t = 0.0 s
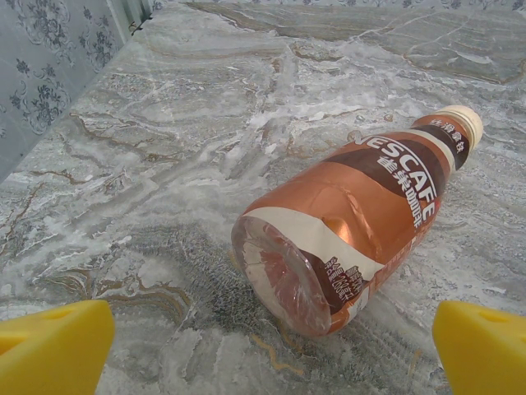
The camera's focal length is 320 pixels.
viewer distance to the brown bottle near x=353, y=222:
4.5 in.
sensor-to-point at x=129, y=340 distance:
5.9 in.
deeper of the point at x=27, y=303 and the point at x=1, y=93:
The point at x=1, y=93.
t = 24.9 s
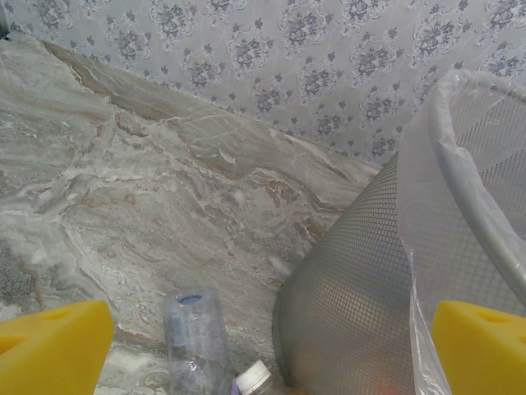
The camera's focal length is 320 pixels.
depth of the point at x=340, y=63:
19.1 in.
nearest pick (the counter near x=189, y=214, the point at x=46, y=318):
The point at x=46, y=318.
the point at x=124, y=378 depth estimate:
11.2 in.
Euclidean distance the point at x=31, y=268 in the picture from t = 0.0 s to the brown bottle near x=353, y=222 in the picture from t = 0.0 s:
6.9 in.
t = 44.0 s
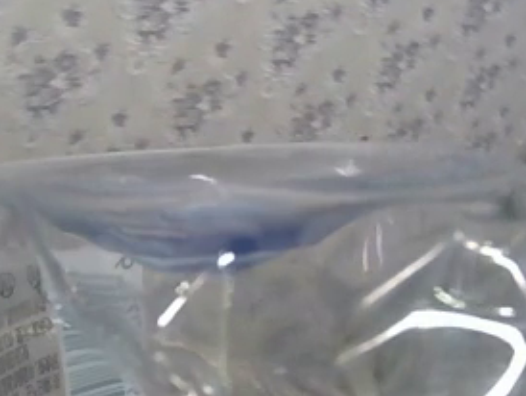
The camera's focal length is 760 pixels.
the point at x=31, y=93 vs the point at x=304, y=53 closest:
The point at x=31, y=93.
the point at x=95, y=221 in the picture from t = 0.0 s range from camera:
7.7 in.
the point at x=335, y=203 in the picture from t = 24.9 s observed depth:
20.3 in.
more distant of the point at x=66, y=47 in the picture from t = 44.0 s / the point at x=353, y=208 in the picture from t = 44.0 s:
The point at x=66, y=47 in the picture from t = 44.0 s.
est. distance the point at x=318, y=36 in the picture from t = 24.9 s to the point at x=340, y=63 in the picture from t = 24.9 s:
2.1 in.
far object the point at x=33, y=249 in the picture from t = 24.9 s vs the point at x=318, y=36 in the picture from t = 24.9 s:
The point at x=318, y=36 in the picture from t = 24.9 s.
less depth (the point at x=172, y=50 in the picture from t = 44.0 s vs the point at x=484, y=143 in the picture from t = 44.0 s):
The point at x=172, y=50 in the picture from t = 44.0 s.
